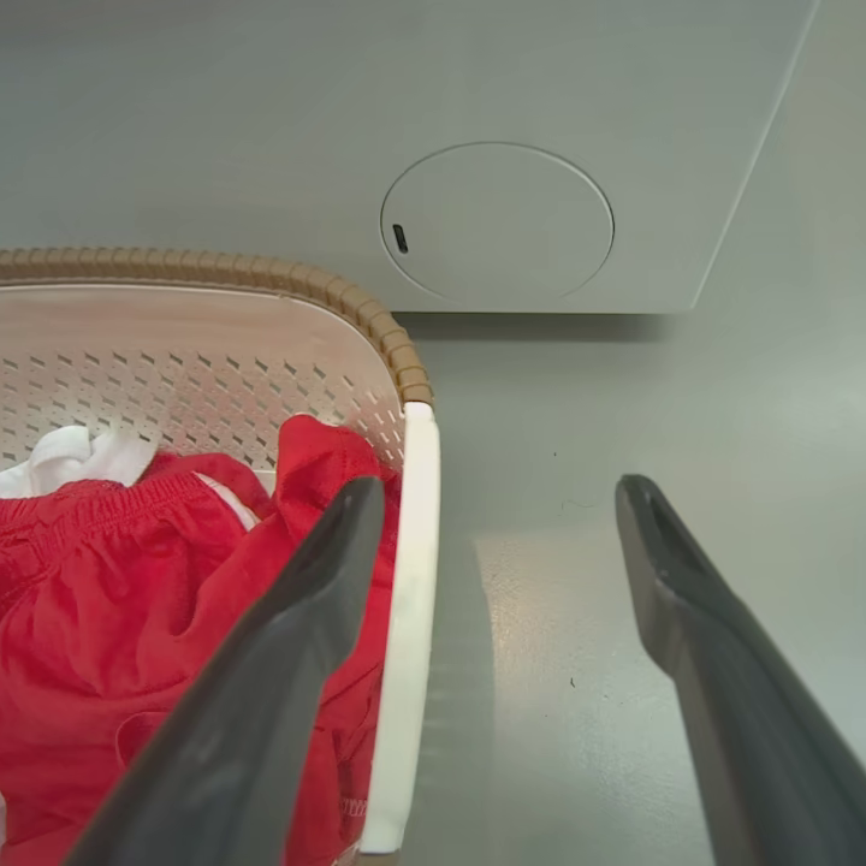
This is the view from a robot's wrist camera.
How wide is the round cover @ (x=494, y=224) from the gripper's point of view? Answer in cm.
~10.3 centimetres.
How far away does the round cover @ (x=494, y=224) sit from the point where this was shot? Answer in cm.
~26.3 centimetres.
